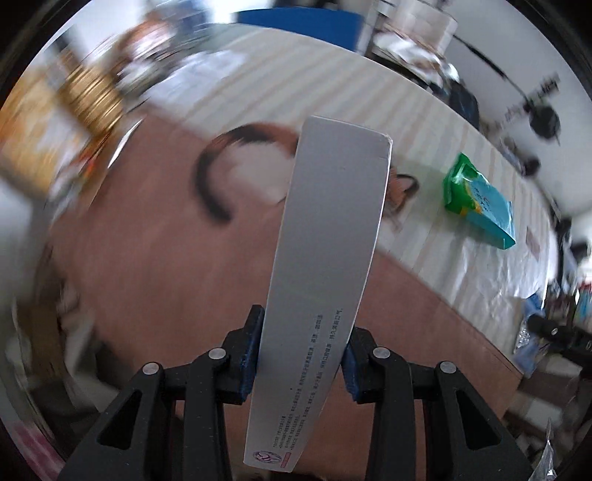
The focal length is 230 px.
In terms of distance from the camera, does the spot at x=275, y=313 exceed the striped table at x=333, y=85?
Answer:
no
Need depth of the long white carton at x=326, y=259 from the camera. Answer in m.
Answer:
I'd say 0.081 meters.
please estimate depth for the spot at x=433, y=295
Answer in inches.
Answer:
About 10.0 inches from the camera.
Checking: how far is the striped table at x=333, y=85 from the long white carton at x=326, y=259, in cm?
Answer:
The distance is about 40.8 centimeters.
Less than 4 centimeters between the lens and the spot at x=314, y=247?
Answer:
no
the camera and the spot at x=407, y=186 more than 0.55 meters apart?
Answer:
no
